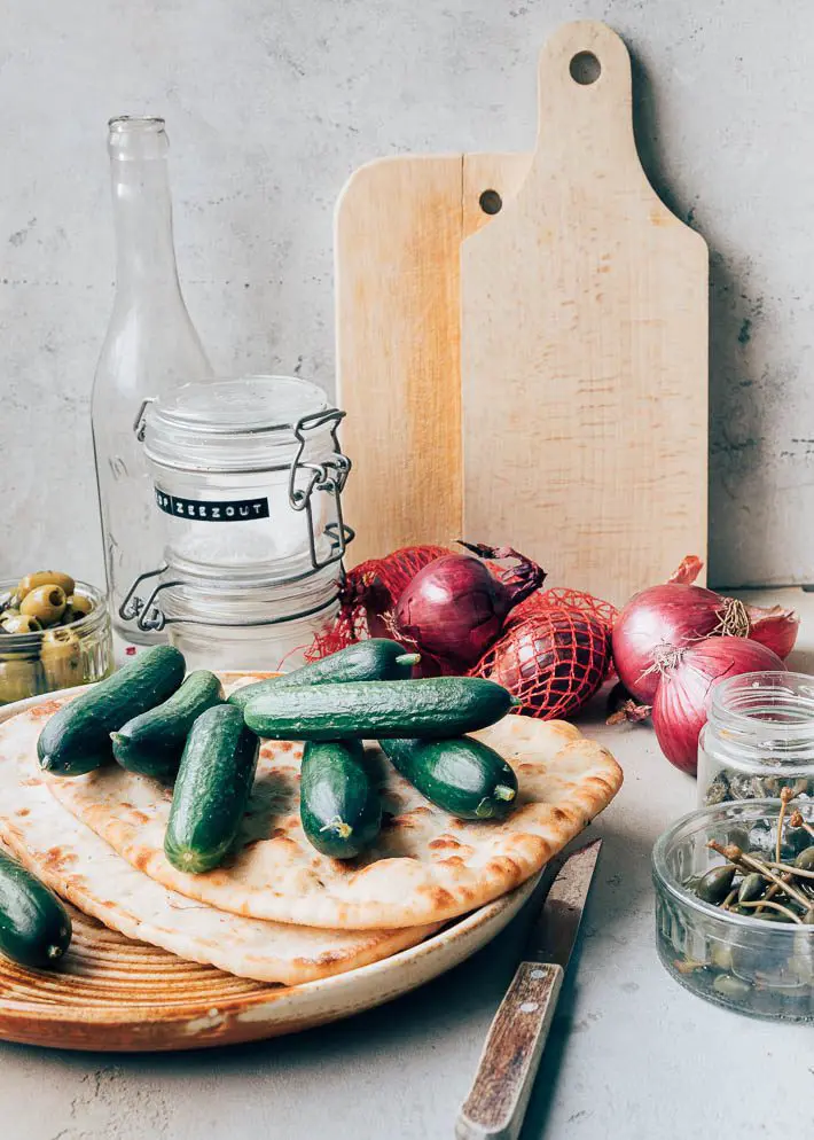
physical length of the cucumber on table at pixel <380, 709> = 12.0 cm
the red onion at pixel <687, 626> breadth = 7.4 cm
object length the jar lid at pixel <232, 422> = 10.1 cm
farther from camera (the red onion at pixel <687, 626> vs the cucumber on table at pixel <380, 709>) = The red onion
